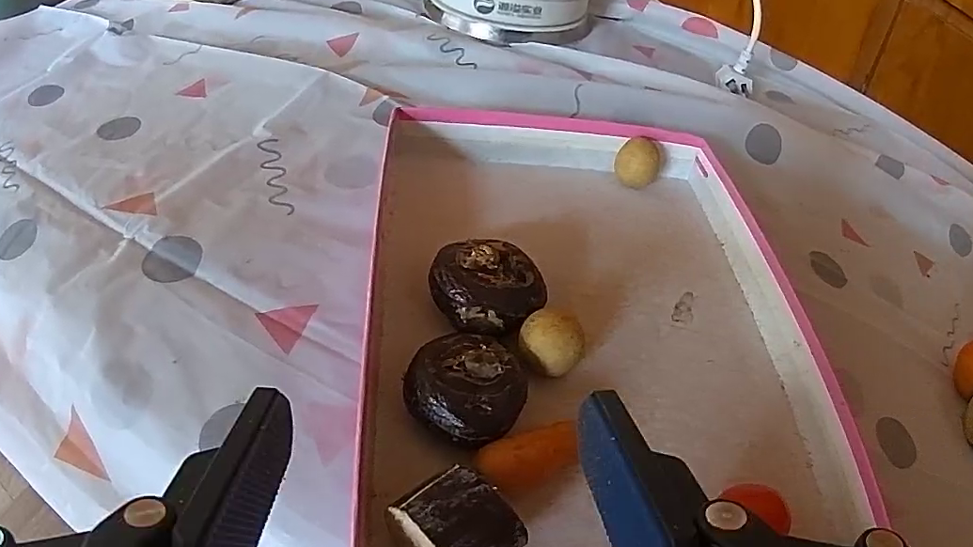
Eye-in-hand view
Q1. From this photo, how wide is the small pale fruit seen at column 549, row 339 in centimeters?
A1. About 2.5 cm

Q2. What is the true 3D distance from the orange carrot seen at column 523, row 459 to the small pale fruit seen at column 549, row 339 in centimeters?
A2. About 4.9 cm

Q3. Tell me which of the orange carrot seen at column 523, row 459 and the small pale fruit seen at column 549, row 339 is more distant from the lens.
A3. The small pale fruit

